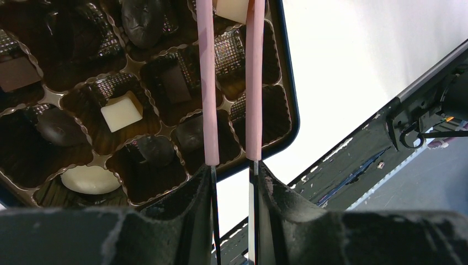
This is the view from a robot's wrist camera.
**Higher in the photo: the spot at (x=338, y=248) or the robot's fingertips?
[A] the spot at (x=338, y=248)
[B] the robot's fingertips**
B

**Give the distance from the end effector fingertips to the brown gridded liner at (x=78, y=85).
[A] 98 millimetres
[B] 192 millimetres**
A

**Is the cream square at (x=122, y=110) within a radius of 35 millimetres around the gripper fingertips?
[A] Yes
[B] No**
B

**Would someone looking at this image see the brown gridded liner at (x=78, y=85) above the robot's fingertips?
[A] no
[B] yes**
B

